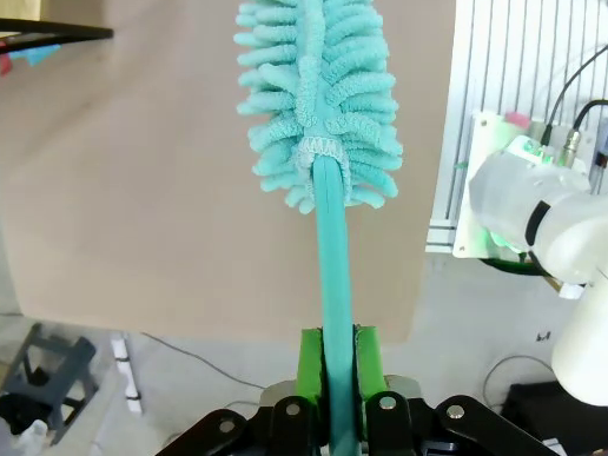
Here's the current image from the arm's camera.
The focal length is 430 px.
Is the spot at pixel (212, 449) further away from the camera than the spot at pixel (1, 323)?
No.
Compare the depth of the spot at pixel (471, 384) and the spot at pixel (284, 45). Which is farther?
The spot at pixel (471, 384).
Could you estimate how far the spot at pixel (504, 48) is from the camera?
562 millimetres.
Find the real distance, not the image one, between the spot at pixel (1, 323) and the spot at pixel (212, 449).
2187 millimetres.
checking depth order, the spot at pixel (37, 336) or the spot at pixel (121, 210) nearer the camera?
The spot at pixel (121, 210).
